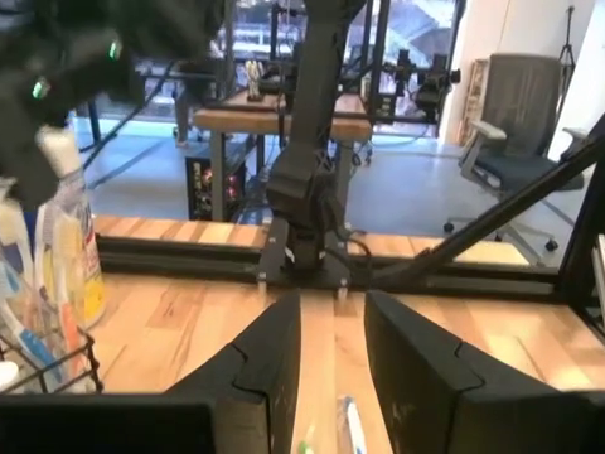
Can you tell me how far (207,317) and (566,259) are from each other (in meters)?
0.467

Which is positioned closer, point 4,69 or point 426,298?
point 4,69

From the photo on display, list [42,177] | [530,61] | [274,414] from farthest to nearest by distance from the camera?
[530,61], [42,177], [274,414]

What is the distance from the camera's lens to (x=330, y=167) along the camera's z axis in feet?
1.657

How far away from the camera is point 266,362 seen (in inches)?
2.62

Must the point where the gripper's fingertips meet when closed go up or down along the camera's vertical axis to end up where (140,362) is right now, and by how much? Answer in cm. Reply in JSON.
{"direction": "down", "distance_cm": 11.9}

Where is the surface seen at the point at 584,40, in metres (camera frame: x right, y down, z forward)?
(2.481, -1.637, 3.594)

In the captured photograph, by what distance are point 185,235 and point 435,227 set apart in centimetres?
228.6

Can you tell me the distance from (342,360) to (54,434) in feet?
1.382

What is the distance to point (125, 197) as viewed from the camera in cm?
292.8

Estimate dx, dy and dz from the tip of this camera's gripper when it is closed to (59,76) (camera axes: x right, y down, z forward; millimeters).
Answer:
(-152, -109, 129)

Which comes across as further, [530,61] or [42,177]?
[530,61]

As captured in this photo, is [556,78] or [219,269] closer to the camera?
[219,269]

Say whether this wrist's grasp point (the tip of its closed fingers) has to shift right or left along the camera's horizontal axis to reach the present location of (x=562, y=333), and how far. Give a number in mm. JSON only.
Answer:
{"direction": "right", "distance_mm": 307}

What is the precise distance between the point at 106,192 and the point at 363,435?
3.090m

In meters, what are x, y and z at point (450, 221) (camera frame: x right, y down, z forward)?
(0.991, -0.038, 2.741)

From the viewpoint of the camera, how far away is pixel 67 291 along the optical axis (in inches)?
11.22

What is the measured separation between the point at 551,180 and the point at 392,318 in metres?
0.487

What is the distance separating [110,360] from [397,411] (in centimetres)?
41.1

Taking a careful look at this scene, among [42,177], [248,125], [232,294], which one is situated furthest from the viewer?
[248,125]

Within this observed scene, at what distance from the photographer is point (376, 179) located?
3546mm

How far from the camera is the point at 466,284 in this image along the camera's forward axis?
55.8cm

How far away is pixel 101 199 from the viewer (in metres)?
2.887

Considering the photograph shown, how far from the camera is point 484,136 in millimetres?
2210

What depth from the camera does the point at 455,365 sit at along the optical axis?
6.6cm

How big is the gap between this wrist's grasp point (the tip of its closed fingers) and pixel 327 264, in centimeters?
46.0

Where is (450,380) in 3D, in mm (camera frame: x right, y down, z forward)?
(22, 23, 61)
